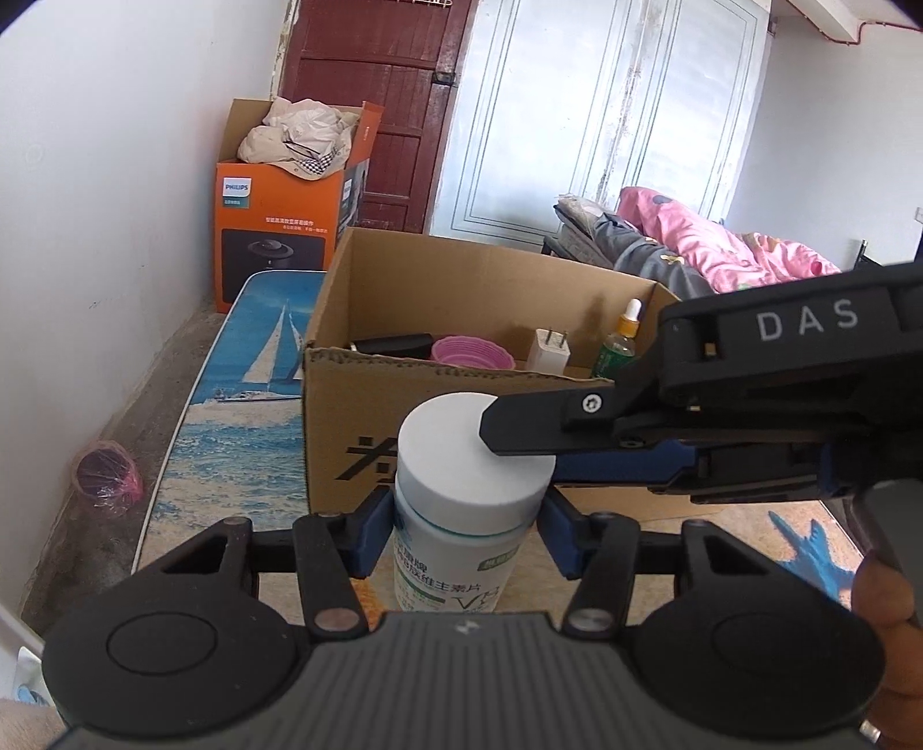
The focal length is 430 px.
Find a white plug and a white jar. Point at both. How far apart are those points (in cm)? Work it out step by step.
White plug: pixel (549, 352), depth ≈ 36.2 cm
White jar: pixel (466, 506), depth ≈ 10.6 cm
Difference across the image ≈ 9.6 cm
Depth difference = 36.2 − 10.6 = 25.6 cm
Straight-line distance = √(difference across the image² + depth difference²) = √(9.6² + 25.6²) = 27.3 cm
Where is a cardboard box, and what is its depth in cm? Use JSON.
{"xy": [274, 220], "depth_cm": 116.2}
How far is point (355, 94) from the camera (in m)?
1.604
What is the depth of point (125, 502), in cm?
63.4
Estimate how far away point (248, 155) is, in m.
1.055
